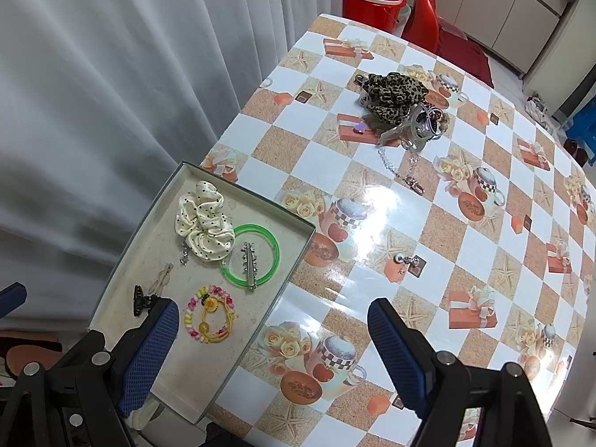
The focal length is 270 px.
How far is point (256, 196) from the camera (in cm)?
33.6
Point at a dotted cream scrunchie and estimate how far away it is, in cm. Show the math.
Pixel: (209, 234)
Opposite edges: (184, 195), (230, 251)
Size in the image = √((230 - 184)² + (251 - 195)²) = 72 px
True size ≈ 9.1 cm
Distance from the camera = focal length · true size / size in the image = 270 · 9.1 / 72 = 34.1 cm
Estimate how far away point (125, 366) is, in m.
0.07
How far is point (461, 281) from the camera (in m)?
0.30
